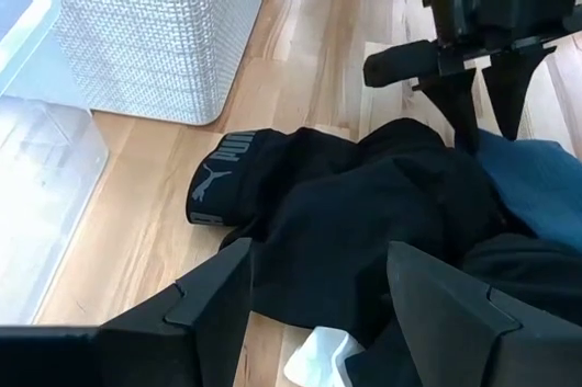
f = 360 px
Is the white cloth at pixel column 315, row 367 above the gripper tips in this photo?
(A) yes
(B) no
(B)
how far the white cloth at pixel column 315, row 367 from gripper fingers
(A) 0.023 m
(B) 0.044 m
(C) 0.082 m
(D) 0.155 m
(D)
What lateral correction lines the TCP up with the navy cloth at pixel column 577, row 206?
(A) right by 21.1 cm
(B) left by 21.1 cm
(A)
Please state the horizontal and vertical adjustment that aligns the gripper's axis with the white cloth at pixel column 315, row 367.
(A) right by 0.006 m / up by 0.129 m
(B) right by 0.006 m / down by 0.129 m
(B)
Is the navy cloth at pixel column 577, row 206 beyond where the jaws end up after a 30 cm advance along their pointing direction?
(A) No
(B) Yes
(A)
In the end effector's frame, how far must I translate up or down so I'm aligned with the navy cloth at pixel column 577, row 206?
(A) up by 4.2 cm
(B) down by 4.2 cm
(B)
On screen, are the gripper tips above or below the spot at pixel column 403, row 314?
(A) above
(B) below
(A)
